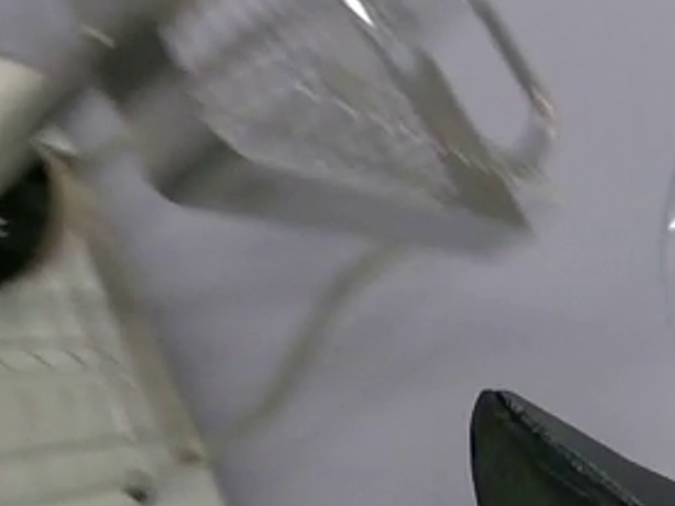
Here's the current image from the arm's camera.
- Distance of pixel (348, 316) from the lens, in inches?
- approx. 33.2 inches
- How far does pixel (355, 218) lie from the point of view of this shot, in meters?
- approx. 0.404 meters
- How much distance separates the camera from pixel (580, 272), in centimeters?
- approx. 76.6 centimeters
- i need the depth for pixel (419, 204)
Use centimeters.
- approx. 44.5 centimeters
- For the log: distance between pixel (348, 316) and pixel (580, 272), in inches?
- approx. 7.8 inches
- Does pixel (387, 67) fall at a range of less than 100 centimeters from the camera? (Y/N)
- Y
